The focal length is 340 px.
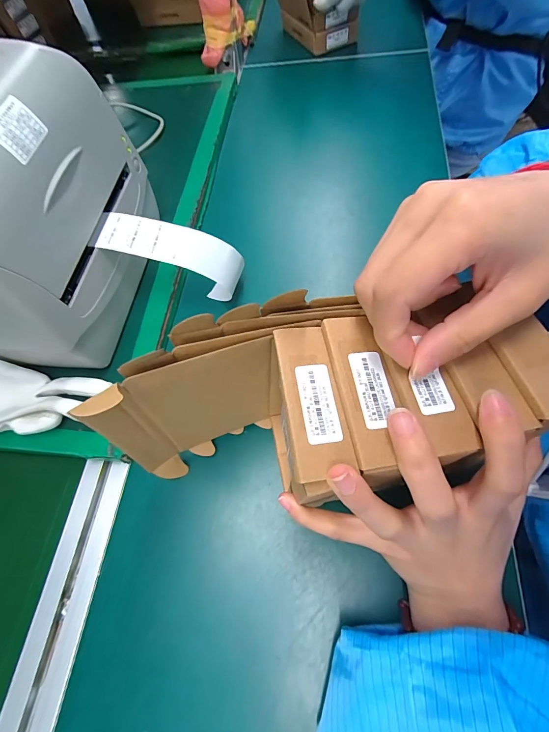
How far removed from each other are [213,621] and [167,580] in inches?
1.75

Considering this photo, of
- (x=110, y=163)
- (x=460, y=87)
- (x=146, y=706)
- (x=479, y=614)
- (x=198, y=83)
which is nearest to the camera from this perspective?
(x=479, y=614)

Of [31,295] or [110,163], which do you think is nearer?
[31,295]

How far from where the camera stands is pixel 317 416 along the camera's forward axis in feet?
0.526

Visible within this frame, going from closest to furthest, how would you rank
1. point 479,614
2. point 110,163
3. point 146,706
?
1. point 479,614
2. point 146,706
3. point 110,163

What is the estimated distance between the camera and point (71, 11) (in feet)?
2.180

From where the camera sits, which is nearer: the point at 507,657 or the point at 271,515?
the point at 507,657

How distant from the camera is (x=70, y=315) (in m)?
0.261

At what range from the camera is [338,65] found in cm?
54.6

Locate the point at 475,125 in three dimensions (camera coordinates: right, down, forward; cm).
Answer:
(37.6, -45.0, 64.0)

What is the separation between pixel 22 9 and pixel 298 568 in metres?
0.885

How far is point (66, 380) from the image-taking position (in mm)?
299

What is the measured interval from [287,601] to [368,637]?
67 mm

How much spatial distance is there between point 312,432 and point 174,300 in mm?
254

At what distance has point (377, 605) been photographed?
238 mm

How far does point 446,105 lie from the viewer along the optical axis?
626 mm

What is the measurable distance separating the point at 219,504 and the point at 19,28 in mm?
803

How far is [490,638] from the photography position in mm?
169

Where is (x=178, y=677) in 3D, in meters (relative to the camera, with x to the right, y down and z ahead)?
(-0.064, 0.207, 0.228)

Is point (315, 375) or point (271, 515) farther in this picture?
point (271, 515)

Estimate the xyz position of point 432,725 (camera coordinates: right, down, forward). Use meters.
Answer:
(0.073, 0.167, 0.159)

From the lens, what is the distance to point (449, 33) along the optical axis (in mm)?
569

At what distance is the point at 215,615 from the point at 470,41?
0.865 meters
